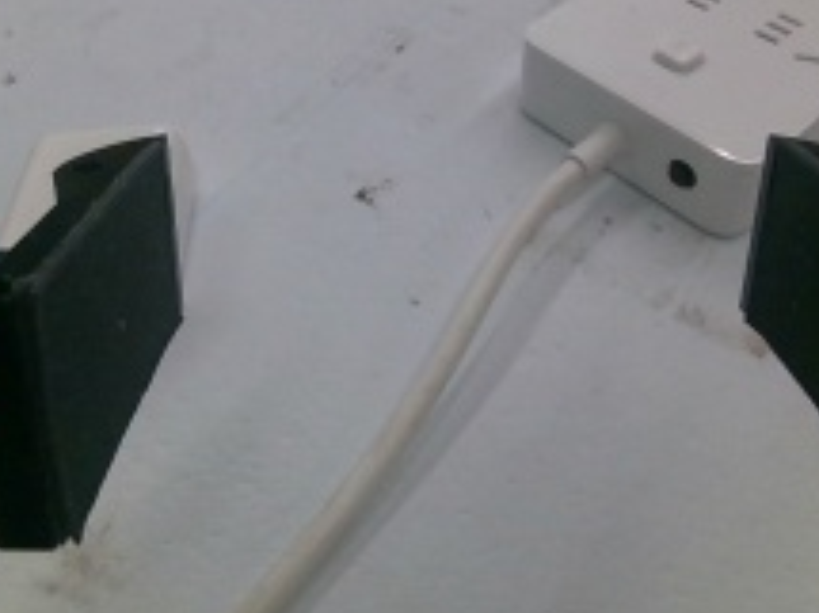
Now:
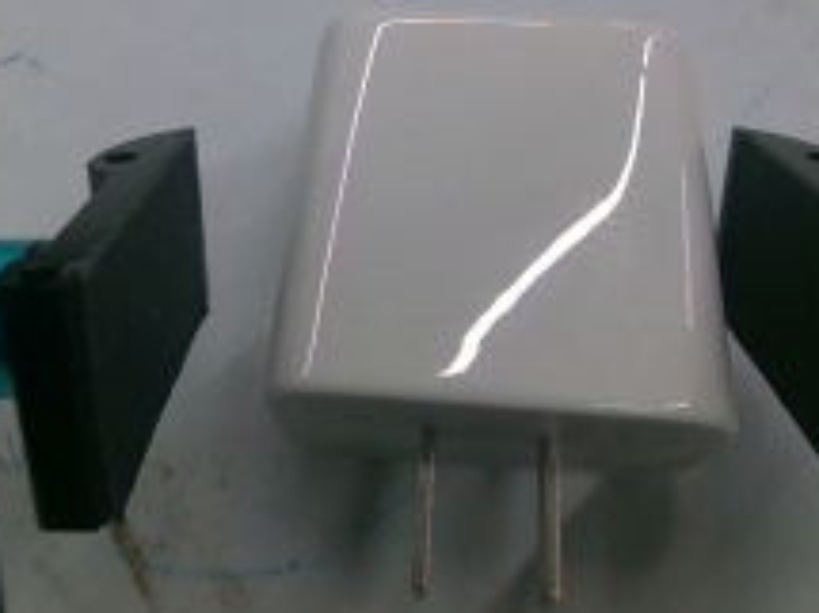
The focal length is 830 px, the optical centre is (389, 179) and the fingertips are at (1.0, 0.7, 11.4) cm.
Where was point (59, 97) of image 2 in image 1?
out of view
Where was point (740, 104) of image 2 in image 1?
[246, 164]
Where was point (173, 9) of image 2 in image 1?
out of view
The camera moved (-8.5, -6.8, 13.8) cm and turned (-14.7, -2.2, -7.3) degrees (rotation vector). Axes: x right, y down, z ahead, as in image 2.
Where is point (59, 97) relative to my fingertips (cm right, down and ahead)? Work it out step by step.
Same point in image 1: out of view, so can't triangulate
Estimated depth ≈ 13.2 cm
Right of the camera = (x − centre x) × depth / focal length = (59 − 389) × 13.2 / 830 = -5.2 cm
Down from the camera = (y − centre y) × depth / focal length = (97 − 179) × 13.2 / 830 = -1.3 cm
Offset = (right, down, depth) − fingertips = (-5.2, -1.3, 13.2) − (1.0, 0.7, 11.4) = (-6.2, -2.0, 1.8) cm
Between the fingers? no
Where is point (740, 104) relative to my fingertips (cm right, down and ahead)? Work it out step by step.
Same point in image 1: (246, 164)
Lens distortion: small
With the camera's turn undone = (246, 164) rotated by (14.7, 2.2, 7.3) degrees = (291, -71)
Disparity in x = 291 − 740 = -449 px
Pixels from centre = 291 − 389 = -98 px
Depth = (focal length × move right − pixels from centre × move ahead) / disparity = (830 × (-8.5) − (-98) × 13.8) / (-449) = (-7055 − (-1352.4)) / (-449) = -5702.6 / (-449) = 12.7 cm
Right of the camera = (x − centre x) × depth / focal length = (740 − 389) × 12.7 / 830 = 5.4 cm
Down from the camera = (y − centre y) × depth / focal length = (104 − 179) × 12.7 / 830 = -1.1 cm
Offset = (right, down, depth) − fingertips = (5.4, -1.1, 12.7) − (1.0, 0.7, 11.4) = (4.4, -1.8, 1.3) cm
Between the fingers? no
